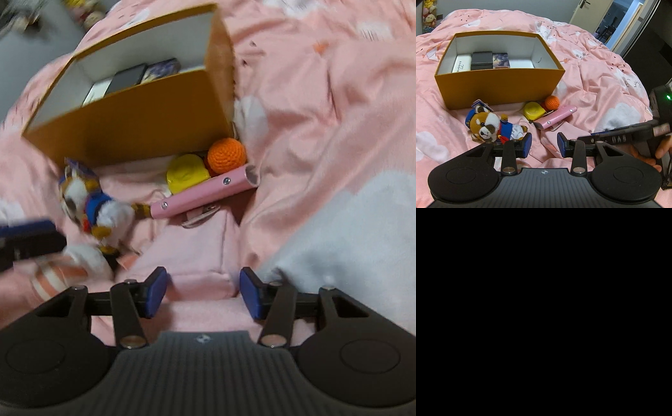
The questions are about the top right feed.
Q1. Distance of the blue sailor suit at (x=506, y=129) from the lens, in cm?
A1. Its depth is about 22.4 cm.

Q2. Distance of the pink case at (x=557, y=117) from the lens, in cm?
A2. Its depth is about 28.6 cm.

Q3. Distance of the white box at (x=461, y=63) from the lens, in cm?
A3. Its depth is about 29.1 cm.

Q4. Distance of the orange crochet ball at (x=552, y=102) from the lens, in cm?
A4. Its depth is about 33.2 cm.

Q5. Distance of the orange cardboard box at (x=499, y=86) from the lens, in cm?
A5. Its depth is about 24.5 cm.

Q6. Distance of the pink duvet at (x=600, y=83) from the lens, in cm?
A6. Its depth is about 36.2 cm.

